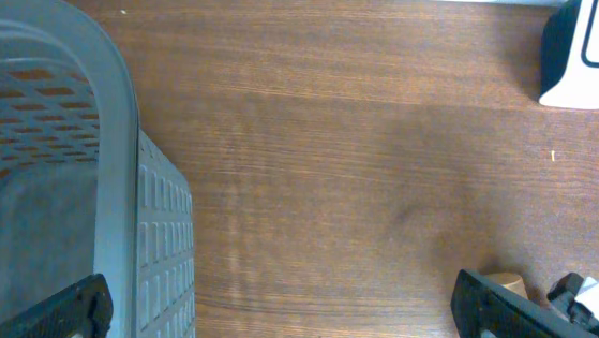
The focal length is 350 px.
What is the distance between the camera and the spot at column 503, row 14 (cm)?

The spot at column 503, row 14 sits 47.9 cm from the camera.

Camera-to-spot at column 491, row 201 range (cm)?

Along the camera's viewing axis, the spot at column 491, row 201 is 43.8 cm out.

How far is the spot at column 496, row 1 from me, looking through this camera (cm)?

The camera is separated from the spot at column 496, row 1 by 47.9 cm.

How far off is the spot at column 504, row 136 from whoever took this picture (cm)?

The z-distance from the camera to the spot at column 504, row 136 is 45.2 cm.

Let me know whether the spot at column 419, row 322 is farther from the camera than 80 cm.

No.

